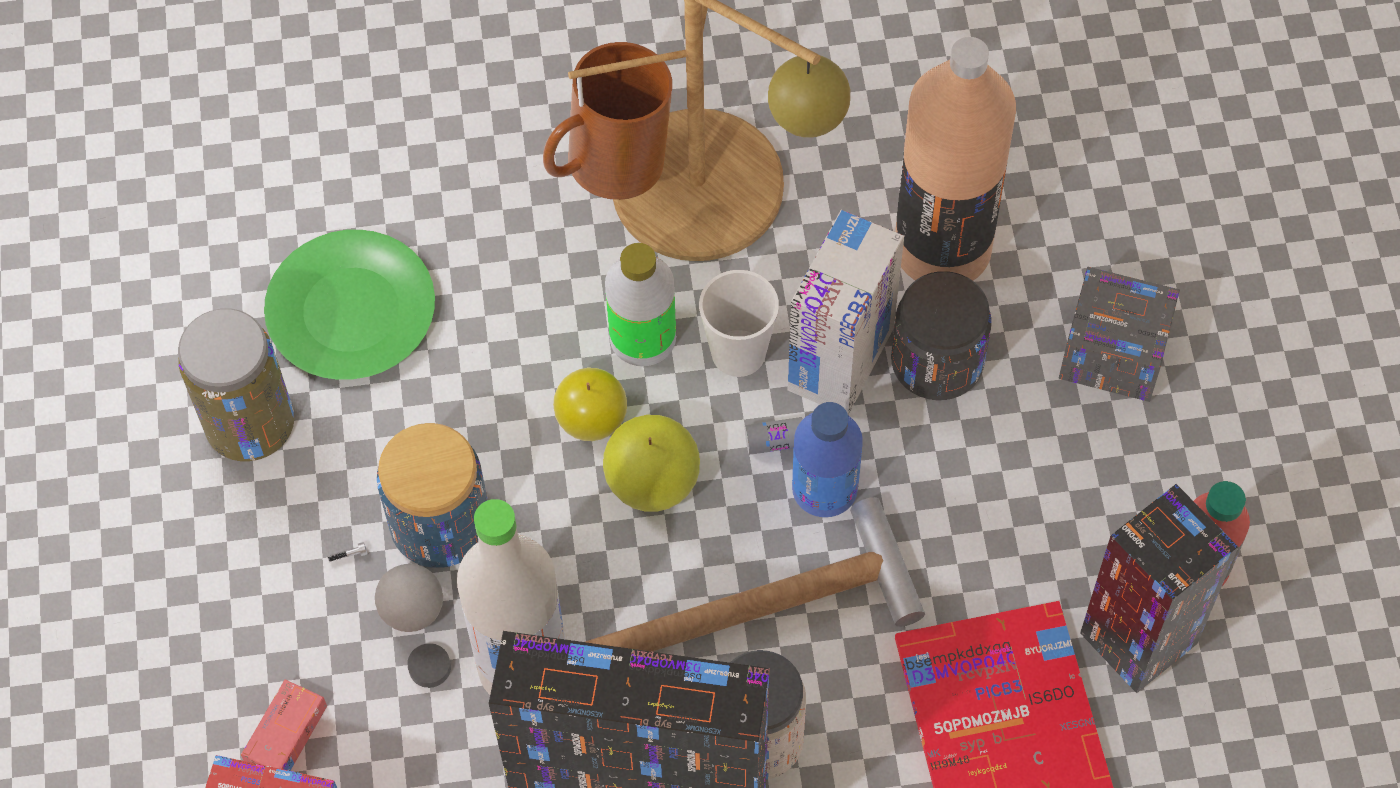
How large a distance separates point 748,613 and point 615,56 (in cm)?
49.2

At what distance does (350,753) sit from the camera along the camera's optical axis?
2221 mm

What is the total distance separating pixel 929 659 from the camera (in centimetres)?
224.0

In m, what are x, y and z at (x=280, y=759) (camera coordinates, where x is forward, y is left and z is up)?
(2.195, 0.341, -0.297)

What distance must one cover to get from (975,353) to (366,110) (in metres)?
0.62

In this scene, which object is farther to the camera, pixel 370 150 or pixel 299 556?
pixel 370 150

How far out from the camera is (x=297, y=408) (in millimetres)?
2363

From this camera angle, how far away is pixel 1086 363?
2.33 m

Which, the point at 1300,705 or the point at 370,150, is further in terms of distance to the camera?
the point at 370,150

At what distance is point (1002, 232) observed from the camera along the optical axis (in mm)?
2434

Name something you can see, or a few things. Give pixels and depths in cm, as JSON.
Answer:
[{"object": "bottle", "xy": [641, 306], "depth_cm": 228.6}, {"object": "jar", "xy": [941, 336], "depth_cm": 227.8}]

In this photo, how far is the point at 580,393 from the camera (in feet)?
7.55

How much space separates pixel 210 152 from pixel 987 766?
90.7cm

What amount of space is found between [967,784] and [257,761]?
0.58 m

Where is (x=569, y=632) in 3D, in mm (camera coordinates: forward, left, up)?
(2266, 109, -200)

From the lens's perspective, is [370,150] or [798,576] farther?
[370,150]

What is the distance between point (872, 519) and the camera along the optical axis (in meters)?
2.28

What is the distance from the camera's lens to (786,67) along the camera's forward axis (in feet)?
7.06
